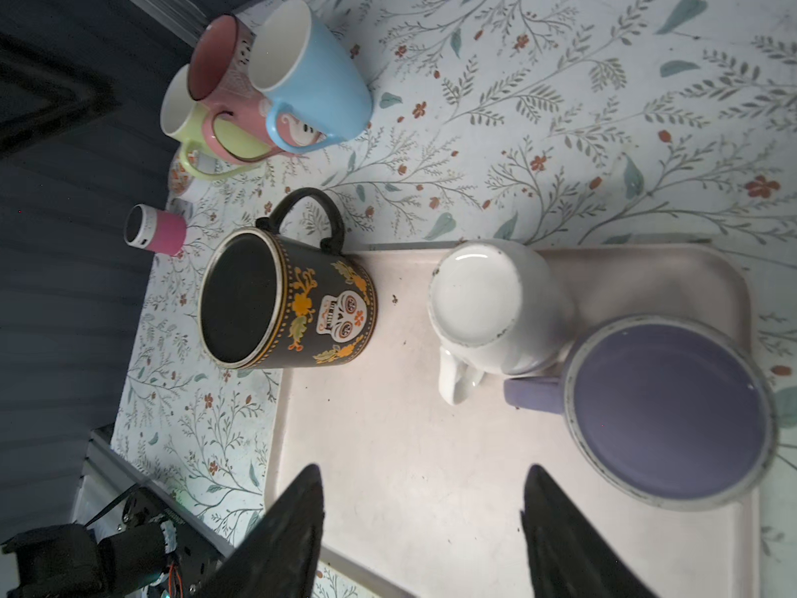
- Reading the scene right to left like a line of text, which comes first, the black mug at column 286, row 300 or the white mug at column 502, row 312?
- the white mug
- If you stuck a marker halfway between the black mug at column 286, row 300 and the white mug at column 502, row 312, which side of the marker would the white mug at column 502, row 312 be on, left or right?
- right
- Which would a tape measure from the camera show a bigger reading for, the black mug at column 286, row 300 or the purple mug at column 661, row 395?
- the black mug
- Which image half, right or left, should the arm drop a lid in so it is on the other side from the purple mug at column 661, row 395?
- left
